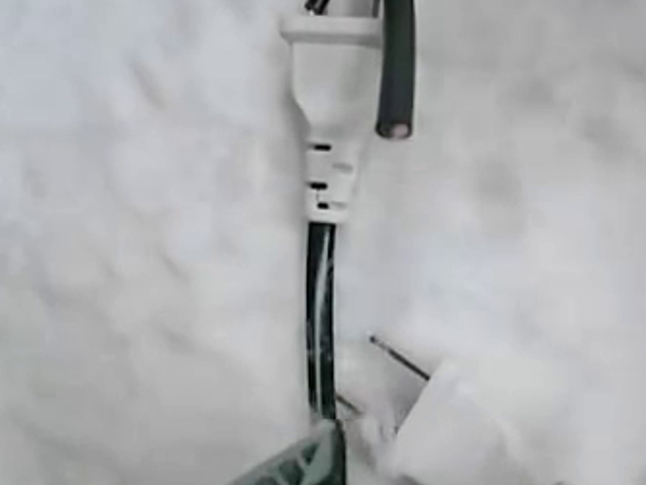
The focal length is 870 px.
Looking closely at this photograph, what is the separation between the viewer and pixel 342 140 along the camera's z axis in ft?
0.53

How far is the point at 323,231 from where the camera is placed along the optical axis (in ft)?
0.54

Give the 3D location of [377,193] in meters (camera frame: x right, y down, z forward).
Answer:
(0.010, -0.009, 0.166)

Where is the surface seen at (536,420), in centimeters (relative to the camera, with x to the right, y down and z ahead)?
(3.7, 3.1, 14.8)

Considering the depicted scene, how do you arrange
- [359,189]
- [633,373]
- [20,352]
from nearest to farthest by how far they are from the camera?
[633,373] → [359,189] → [20,352]

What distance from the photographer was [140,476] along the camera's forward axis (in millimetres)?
176

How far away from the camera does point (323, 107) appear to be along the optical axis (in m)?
0.16

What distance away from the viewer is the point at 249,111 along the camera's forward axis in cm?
18.0

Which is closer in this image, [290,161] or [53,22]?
[290,161]

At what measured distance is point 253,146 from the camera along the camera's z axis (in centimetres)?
17.8

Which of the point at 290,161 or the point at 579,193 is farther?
the point at 290,161

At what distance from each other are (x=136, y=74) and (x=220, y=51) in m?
0.02

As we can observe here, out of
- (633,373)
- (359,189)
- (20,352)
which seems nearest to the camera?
(633,373)

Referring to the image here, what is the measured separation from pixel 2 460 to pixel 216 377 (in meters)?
0.05

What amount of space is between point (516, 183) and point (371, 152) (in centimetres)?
2.9

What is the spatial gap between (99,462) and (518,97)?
4.31 inches

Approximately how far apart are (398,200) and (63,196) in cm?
7.5

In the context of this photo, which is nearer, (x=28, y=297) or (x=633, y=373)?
(x=633, y=373)

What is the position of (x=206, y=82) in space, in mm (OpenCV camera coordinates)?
(-24, -33, 185)

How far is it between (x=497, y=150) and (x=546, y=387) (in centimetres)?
4.4

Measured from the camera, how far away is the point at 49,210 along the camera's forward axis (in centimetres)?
19.4

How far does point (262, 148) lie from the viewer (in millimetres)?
177

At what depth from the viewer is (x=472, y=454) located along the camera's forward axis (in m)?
0.15
